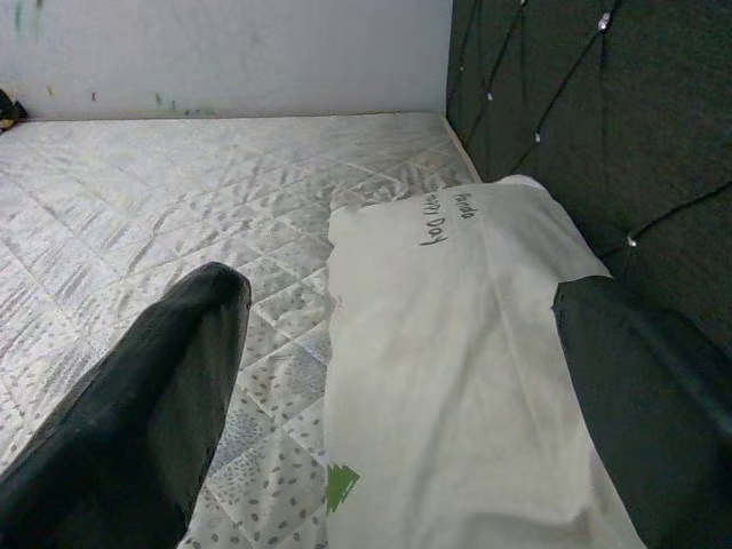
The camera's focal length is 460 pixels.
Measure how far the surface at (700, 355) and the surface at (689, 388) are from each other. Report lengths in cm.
0.7cm
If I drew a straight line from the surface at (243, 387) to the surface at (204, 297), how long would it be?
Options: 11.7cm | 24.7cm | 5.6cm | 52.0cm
52.0cm
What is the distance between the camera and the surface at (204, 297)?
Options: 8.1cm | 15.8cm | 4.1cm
8.1cm
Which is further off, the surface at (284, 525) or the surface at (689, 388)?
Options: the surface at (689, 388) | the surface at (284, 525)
the surface at (284, 525)
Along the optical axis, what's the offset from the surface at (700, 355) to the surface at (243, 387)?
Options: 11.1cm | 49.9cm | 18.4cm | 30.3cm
49.9cm
